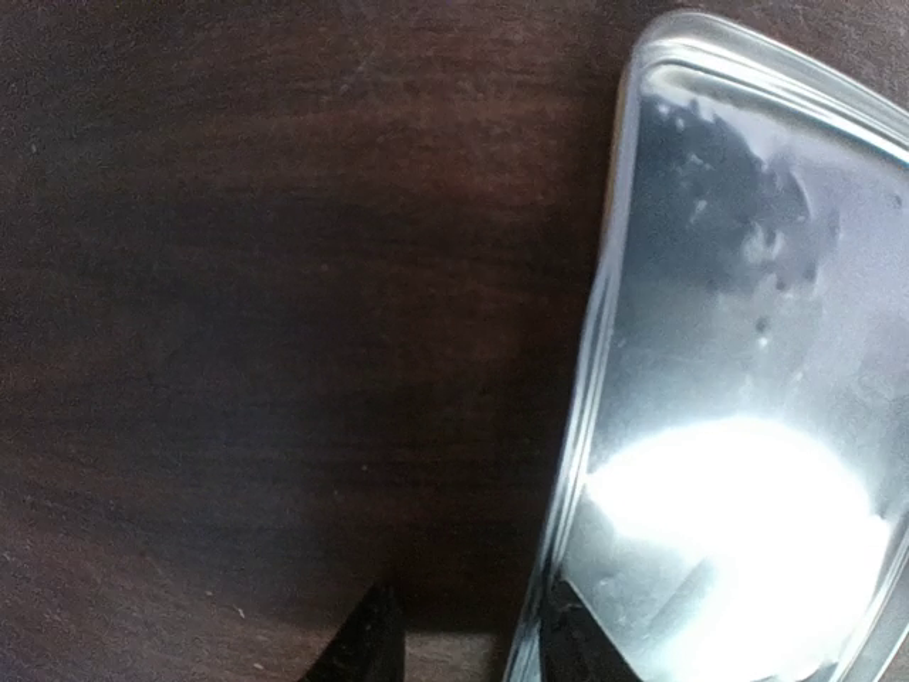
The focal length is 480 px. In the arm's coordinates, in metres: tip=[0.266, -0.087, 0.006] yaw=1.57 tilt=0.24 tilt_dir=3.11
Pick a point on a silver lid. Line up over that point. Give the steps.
Silver lid: at (739, 428)
Going straight down, the gripper lands at: (471, 601)
Offset right in the image ≈ 0.054 m
Offset up in the image ≈ 0.039 m
Image right, in the arm's axes = (cos(yaw), sin(yaw)) = (cos(1.57), sin(1.57)) = (0.001, 1.000)
Image up, in the arm's axes = (-sin(yaw), cos(yaw)) = (-1.000, 0.001)
Move = offset right * image right + offset up * image up = 0.054 * (0.001, 1.000) + 0.039 * (-1.000, 0.001) = (-0.039, 0.054) m
Target = tip + move = (0.266, -0.087) + (-0.039, 0.054) = (0.227, -0.033) m
Length of the move = sqrt((-0.039)^2 + 0.054^2) = 0.067 m
Lined up before moving (within 0.02 m)? 0.067 >= 0.02, so no
